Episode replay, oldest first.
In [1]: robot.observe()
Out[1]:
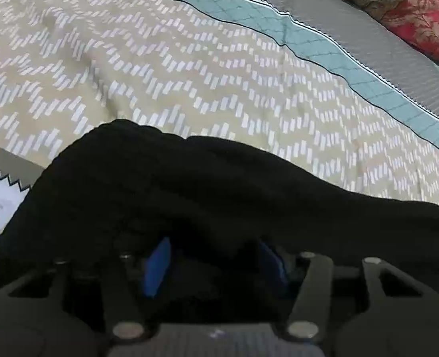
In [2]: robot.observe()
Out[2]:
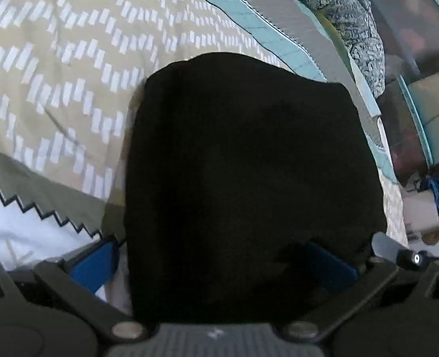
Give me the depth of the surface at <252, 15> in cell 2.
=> 37.8 cm.
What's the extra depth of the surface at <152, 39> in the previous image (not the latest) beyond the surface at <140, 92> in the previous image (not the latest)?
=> 3.8 cm.
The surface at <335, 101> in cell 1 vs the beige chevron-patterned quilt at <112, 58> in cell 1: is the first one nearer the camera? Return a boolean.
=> False
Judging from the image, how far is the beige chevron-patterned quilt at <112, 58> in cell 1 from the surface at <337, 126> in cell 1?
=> 22.8 cm.
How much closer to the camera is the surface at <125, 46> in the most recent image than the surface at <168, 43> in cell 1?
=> 8.3 cm.
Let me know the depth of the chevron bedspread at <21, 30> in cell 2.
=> 11.3 cm.
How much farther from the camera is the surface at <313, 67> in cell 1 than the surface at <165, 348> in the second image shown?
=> 27.6 cm.
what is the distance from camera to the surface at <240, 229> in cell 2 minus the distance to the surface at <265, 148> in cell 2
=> -2.2 cm.
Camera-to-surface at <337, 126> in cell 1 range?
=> 29.4 cm.
